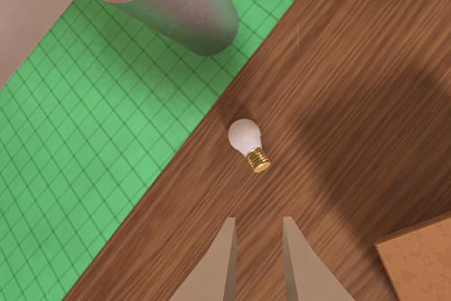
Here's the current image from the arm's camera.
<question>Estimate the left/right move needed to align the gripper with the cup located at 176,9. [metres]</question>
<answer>0.046 to the left</answer>
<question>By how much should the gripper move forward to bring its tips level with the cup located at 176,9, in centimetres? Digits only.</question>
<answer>9.8</answer>
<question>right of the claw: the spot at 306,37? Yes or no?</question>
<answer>Yes</answer>
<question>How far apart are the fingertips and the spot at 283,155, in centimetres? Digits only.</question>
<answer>9.4</answer>
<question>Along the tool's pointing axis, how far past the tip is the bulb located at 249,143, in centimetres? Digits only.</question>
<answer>8.7</answer>
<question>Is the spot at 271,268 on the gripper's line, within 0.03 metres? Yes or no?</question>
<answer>No</answer>
